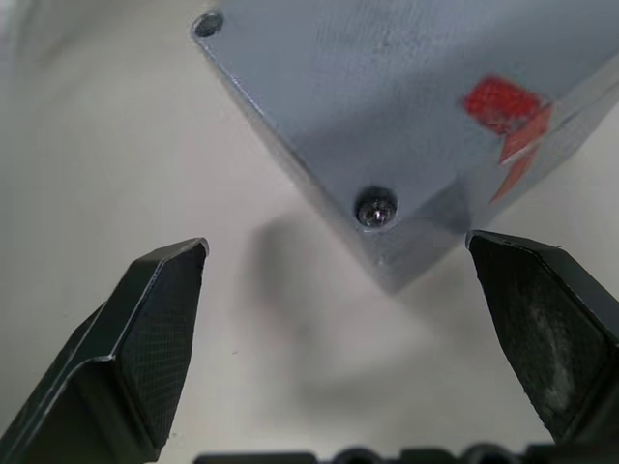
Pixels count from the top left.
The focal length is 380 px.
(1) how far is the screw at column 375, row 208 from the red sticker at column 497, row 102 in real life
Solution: 0.031 metres.
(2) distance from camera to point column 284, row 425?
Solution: 0.112 metres.
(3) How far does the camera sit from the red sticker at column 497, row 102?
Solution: 0.070 metres.
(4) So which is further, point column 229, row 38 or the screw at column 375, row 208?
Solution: Point column 229, row 38.
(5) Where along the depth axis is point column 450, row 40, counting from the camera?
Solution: 0.076 metres.
